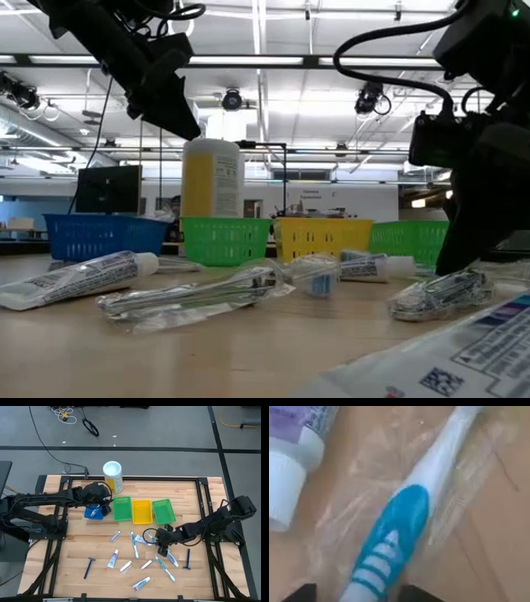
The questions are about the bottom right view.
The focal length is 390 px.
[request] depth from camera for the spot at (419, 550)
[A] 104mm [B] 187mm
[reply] A
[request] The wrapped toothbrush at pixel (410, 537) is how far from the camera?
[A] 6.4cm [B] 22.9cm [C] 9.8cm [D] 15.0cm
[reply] C
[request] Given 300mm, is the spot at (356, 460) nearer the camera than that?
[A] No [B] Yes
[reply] B
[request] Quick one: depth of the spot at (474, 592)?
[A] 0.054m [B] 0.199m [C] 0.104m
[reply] C
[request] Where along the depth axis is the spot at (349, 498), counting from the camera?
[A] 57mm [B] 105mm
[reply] B
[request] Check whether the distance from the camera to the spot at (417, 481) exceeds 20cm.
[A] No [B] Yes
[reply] A
